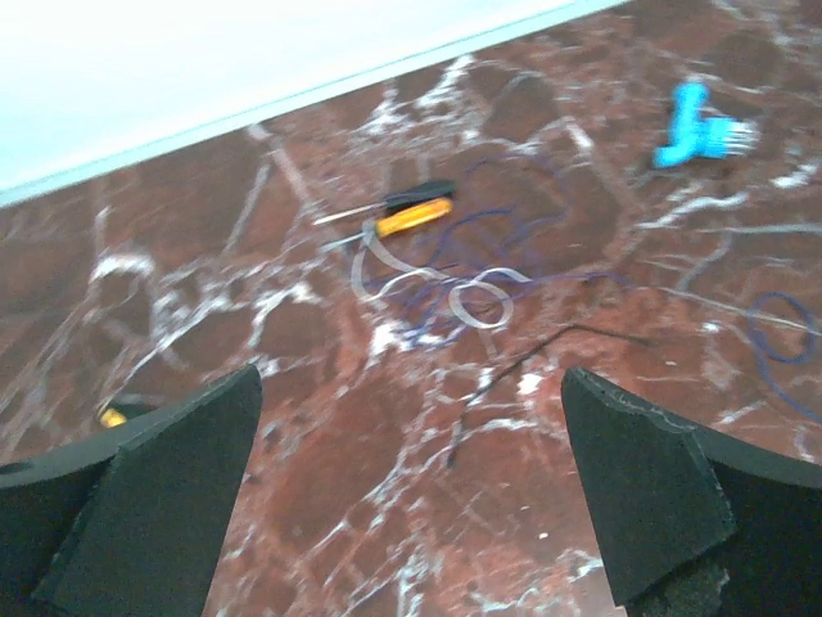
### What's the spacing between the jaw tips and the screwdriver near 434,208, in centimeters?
about 36.2 centimeters

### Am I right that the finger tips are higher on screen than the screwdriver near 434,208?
no

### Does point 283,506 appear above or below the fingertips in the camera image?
below

